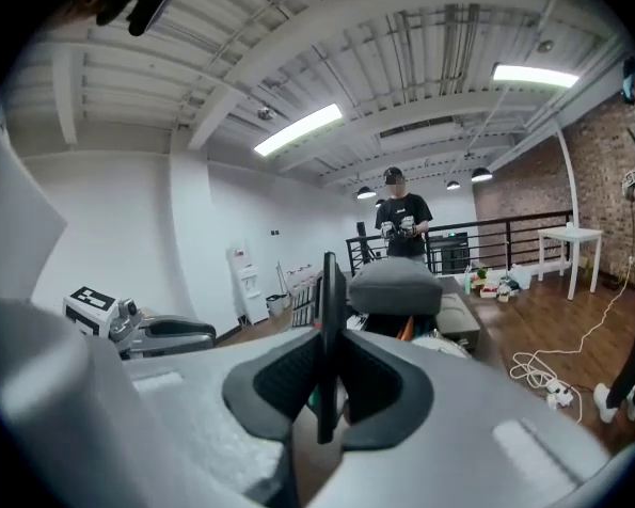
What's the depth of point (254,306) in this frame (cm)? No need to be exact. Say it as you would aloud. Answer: two hundred forty centimetres
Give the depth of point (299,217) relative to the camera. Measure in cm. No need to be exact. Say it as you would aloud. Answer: three hundred eighty centimetres
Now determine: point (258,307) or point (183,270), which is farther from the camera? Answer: point (258,307)
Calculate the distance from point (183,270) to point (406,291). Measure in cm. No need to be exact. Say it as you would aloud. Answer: two hundred twenty-five centimetres
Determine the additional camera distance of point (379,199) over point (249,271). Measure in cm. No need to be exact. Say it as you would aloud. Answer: two hundred ninety-five centimetres
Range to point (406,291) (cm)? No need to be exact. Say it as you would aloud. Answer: forty-four centimetres
